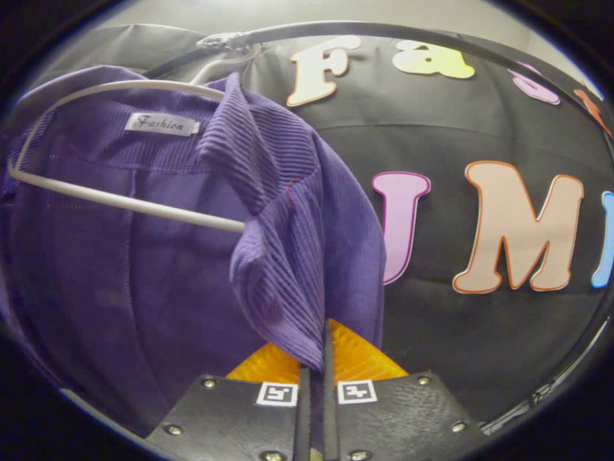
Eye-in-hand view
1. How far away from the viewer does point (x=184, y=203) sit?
12.3 cm
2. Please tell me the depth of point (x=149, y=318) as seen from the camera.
10.6 cm
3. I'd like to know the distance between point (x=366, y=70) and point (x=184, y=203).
65.0 cm
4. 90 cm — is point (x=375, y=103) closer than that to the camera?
Yes
